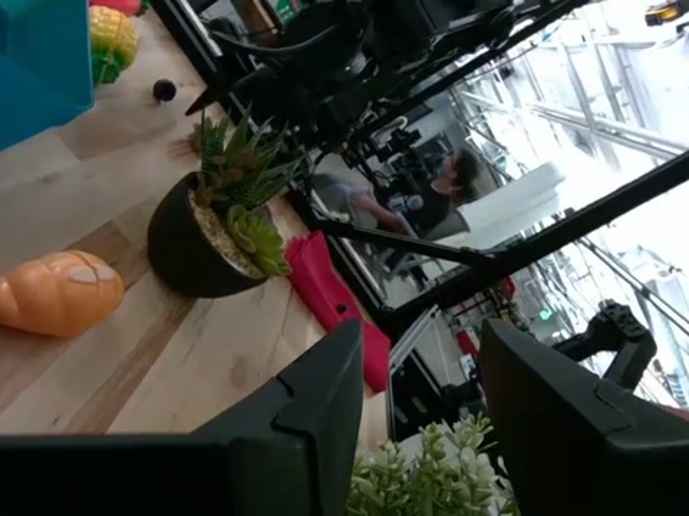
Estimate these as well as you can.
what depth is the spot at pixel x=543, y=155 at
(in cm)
429.9 centimeters

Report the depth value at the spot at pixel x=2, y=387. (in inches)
8.9 inches

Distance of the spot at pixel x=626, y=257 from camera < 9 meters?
Yes

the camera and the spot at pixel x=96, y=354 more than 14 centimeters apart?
Yes

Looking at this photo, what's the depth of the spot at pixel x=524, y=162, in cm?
434.0 centimeters

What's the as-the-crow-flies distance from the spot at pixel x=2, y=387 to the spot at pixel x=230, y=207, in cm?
18.8 centimeters

